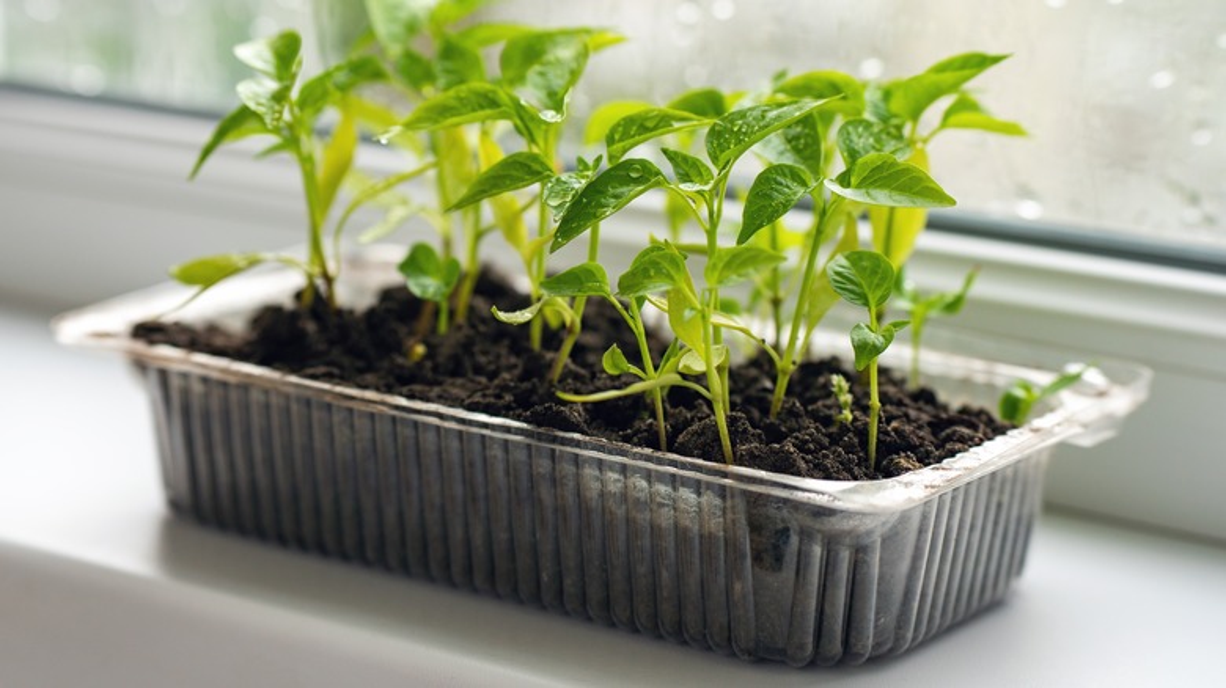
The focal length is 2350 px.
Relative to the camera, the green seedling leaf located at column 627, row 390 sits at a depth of 0.455 metres.
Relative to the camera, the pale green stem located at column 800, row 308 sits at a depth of 0.472 metres.
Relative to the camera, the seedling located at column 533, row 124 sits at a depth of 0.475 metres.
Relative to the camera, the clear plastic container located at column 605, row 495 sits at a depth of 0.466 metres.
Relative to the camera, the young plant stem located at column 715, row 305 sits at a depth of 0.473 metres.
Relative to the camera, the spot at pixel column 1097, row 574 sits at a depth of 0.523 metres.
